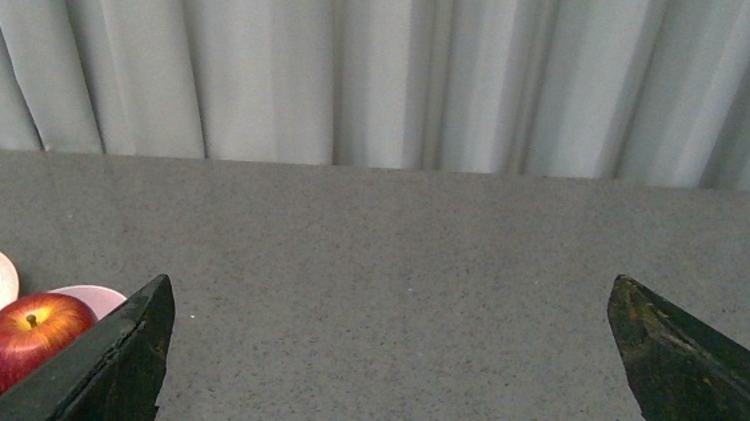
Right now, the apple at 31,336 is 34.6 cm from the gripper tips.
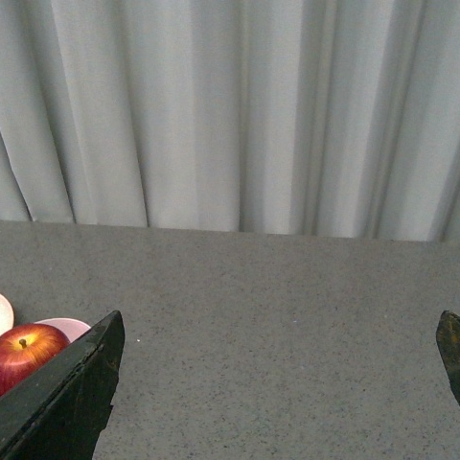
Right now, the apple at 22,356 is 34.6 cm from the gripper tips.
